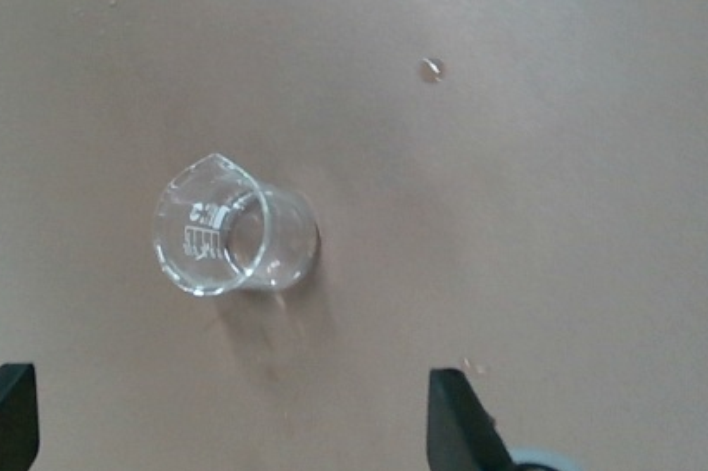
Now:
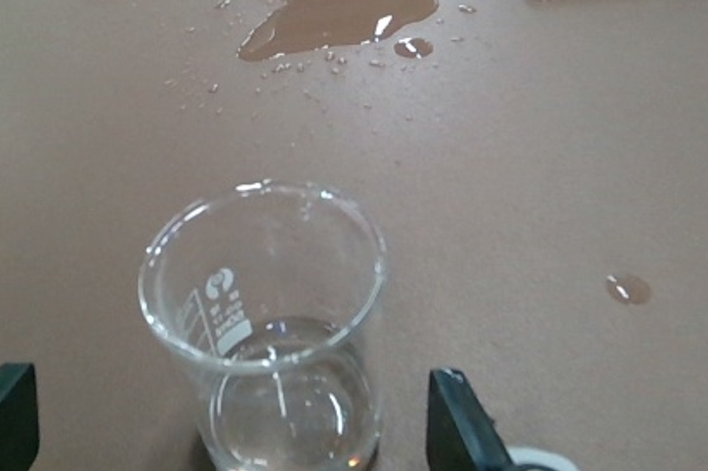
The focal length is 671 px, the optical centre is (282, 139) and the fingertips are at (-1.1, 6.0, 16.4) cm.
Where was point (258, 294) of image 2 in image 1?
[222, 192]
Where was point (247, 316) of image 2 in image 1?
[222, 204]
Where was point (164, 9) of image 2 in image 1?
out of view
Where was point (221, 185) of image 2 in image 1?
[160, 101]
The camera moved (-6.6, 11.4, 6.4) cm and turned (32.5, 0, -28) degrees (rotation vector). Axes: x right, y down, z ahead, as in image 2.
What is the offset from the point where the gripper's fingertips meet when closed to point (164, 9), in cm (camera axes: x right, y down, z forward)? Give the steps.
Same point in image 1: out of view, so can't triangulate
Estimated depth ≈ 36.4 cm
Right of the camera = (x - centre x) * depth / focal length = (164 - 282) * 36.4 / 671 = -6.4 cm
Down from the camera = (y - centre y) * depth / focal length = (9 - 139) * 36.4 / 671 = -7.1 cm
From the fingertips = (right, down, depth) - fingertips = (-6.4, -7.1, 36.4) - (-1.1, 6.0, 16.4) = (-5.3, -13.1, 20.0) cm
Is that point where the fingertips would close? no
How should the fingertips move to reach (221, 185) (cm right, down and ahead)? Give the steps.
Same point in image 1: (160, 101)
Lens distortion: small
With the camera's turn undone = (160, 101) rotated by (-32.5, 0, 28) degrees = (82, 432)
Parallax in y = 432 - 185 = 247 px
Pixels from centre = 432 - 139 = 293 px
Depth = (focal length * move down - pixels from centre * move ahead) / parallax = (671 * 11.4 - 293 * 6.4) / 247 = (7649.4 - 1875.2) / 247 = 5774.2 / 247 = 23.4 cm
Right of the camera = (x - centre x) * depth / focal length = (221 - 282) * 23.4 / 671 = -2.1 cm
Down from the camera = (y - centre y) * depth / focal length = (185 - 139) * 23.4 / 671 = 1.6 cm
From the fingertips = (right, down, depth) - fingertips = (-2.1, 1.6, 23.4) - (-1.1, 6.0, 16.4) = (-1.0, -4.4, 7.0) cm
Is that point where the fingertips would close? no
